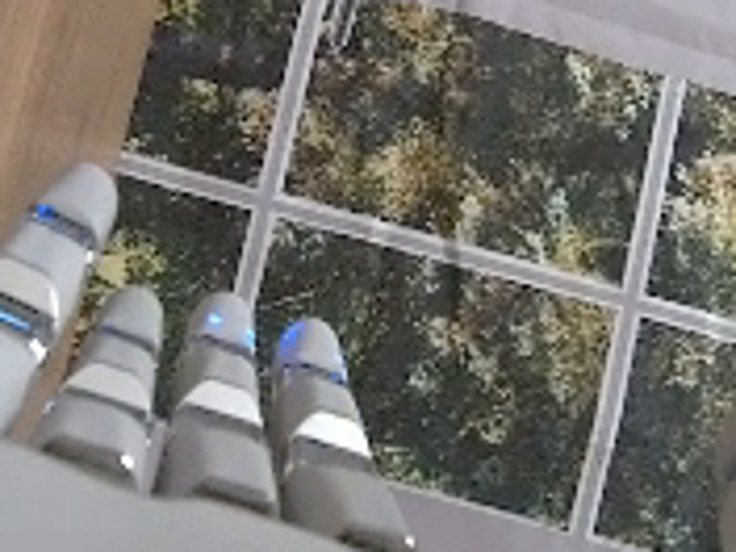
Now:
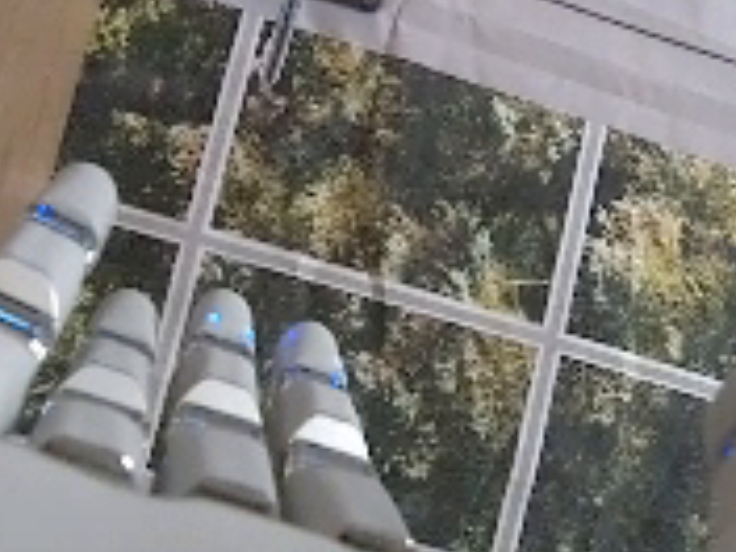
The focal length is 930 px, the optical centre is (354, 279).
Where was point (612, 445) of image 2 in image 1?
[695, 408]
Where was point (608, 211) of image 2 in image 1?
[688, 168]
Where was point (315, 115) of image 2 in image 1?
[385, 76]
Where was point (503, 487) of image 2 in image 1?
[583, 452]
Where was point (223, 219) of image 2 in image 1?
[295, 185]
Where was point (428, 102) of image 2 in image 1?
[500, 60]
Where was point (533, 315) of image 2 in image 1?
[611, 277]
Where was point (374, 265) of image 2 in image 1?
[447, 228]
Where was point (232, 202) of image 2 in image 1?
[303, 167]
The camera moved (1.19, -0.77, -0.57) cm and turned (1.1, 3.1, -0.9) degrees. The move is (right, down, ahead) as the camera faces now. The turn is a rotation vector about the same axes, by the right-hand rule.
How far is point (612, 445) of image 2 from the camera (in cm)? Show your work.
In image 1: (695, 408)
Lens distortion: small, but non-square pixels can throw off triangulation
Depth by eye: about 50.8 cm
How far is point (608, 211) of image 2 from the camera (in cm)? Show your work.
In image 1: (688, 168)
Lens distortion: small, but non-square pixels can throw off triangulation
Depth by eye: about 52.0 cm
